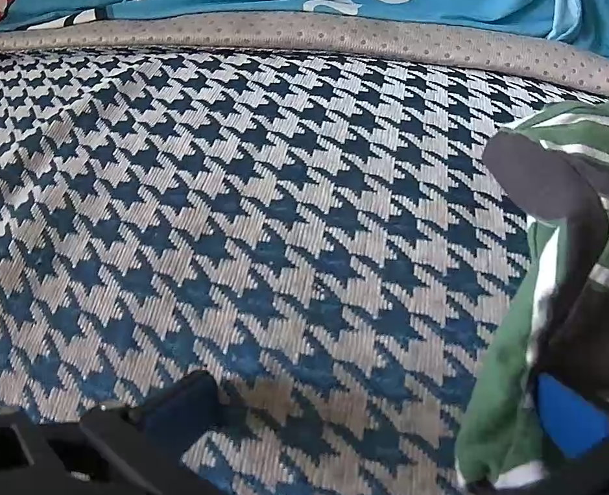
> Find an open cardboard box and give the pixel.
Not in frame
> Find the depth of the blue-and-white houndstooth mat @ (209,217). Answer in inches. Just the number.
7.8
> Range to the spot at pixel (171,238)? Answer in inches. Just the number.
7.6
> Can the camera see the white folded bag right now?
No
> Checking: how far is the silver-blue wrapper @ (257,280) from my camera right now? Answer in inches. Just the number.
Can't see any silver-blue wrapper
